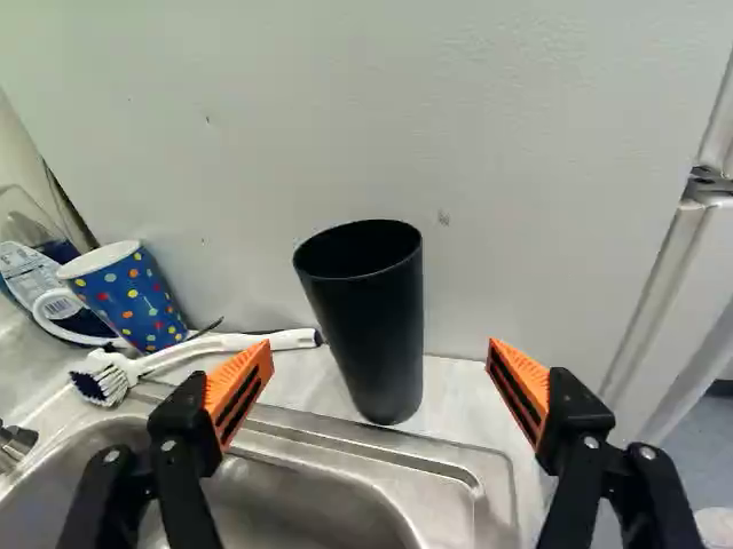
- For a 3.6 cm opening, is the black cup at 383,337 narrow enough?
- no
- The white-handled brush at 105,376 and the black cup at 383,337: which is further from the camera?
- It would be the white-handled brush.
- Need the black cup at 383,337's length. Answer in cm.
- Somewhere around 16.8 cm.
